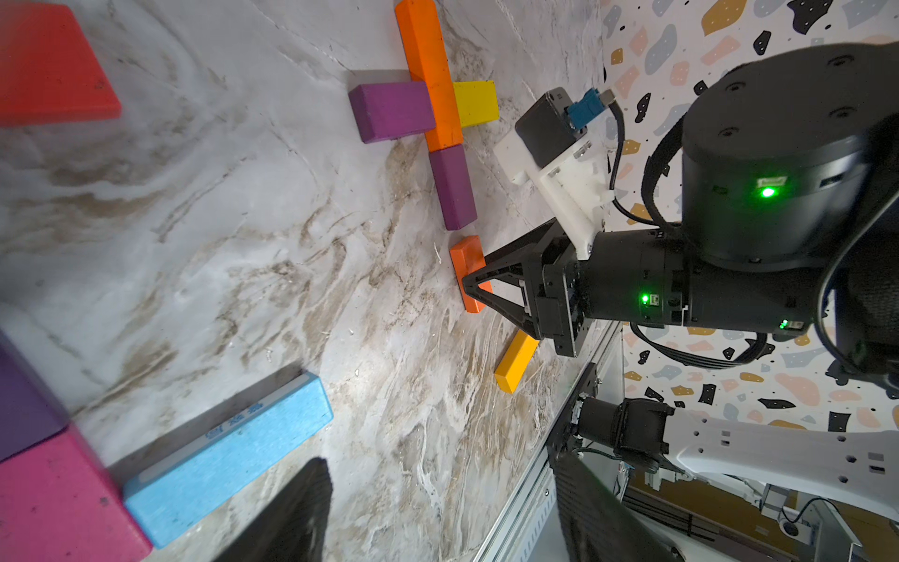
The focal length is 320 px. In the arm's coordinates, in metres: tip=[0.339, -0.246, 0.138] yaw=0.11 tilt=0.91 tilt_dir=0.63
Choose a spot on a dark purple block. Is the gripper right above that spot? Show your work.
Dark purple block: at (391, 108)
Going straight down, the gripper lands at: (279, 378)
Error right in the image ≈ 0.067 m
Error up in the image ≈ 0.155 m
Image right, in the arm's axes = (cos(yaw), sin(yaw)) = (cos(0.11), sin(0.11)) = (0.994, 0.110)
Image up, in the arm's axes = (-sin(yaw), cos(yaw)) = (-0.110, 0.994)
Move = error right · image right + error up · image up = 0.067 · (0.994, 0.110) + 0.155 · (-0.110, 0.994) = (0.050, 0.161) m
Goal = tip + move = (0.339, -0.246) + (0.050, 0.161) = (0.389, -0.085) m
Distance to move = √(0.050² + 0.161²) = 0.169 m
Lined up (within 0.02 m)? 0.169 ≥ 0.02, so no
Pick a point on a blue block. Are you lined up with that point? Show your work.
Blue block: at (176, 492)
Going straight down, the gripper lands at: (279, 378)
Error right in the image ≈ -0.048 m
Error up in the image ≈ -0.033 m
Image right, in the arm's axes = (cos(yaw), sin(yaw)) = (cos(0.11), sin(0.11)) = (0.994, 0.110)
Image up, in the arm's axes = (-sin(yaw), cos(yaw)) = (-0.110, 0.994)
Move = error right · image right + error up · image up = -0.048 · (0.994, 0.110) + (-0.033) · (-0.110, 0.994) = (-0.044, -0.038) m
Goal = tip + move = (0.339, -0.246) + (-0.044, -0.038) = (0.295, -0.284) m
Distance to move = √((-0.044)² + (-0.038)²) = 0.058 m
Lined up (within 0.02 m)? 0.058 ≥ 0.02, so no
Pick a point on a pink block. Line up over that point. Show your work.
Pink block: at (95, 529)
Going straight down, the gripper lands at: (279, 378)
Error right in the image ≈ -0.071 m
Error up in the image ≈ -0.034 m
Image right, in the arm's axes = (cos(yaw), sin(yaw)) = (cos(0.11), sin(0.11)) = (0.994, 0.110)
Image up, in the arm's axes = (-sin(yaw), cos(yaw)) = (-0.110, 0.994)
Move = error right · image right + error up · image up = -0.071 · (0.994, 0.110) + (-0.034) · (-0.110, 0.994) = (-0.067, -0.042) m
Goal = tip + move = (0.339, -0.246) + (-0.067, -0.042) = (0.272, -0.288) m
Distance to move = √((-0.067)² + (-0.042)²) = 0.079 m
Already lined up (within 0.02 m)? 0.079 ≥ 0.02, so no
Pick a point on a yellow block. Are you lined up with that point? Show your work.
Yellow block: at (475, 94)
Going straight down, the gripper lands at: (279, 378)
Error right in the image ≈ 0.156 m
Error up in the image ≈ 0.195 m
Image right, in the arm's axes = (cos(yaw), sin(yaw)) = (cos(0.11), sin(0.11)) = (0.994, 0.110)
Image up, in the arm's axes = (-sin(yaw), cos(yaw)) = (-0.110, 0.994)
Move = error right · image right + error up · image up = 0.156 · (0.994, 0.110) + 0.195 · (-0.110, 0.994) = (0.134, 0.211) m
Goal = tip + move = (0.339, -0.246) + (0.134, 0.211) = (0.473, -0.035) m
Distance to move = √(0.134² + 0.211²) = 0.250 m
Lined up (within 0.02 m)? 0.250 ≥ 0.02, so no
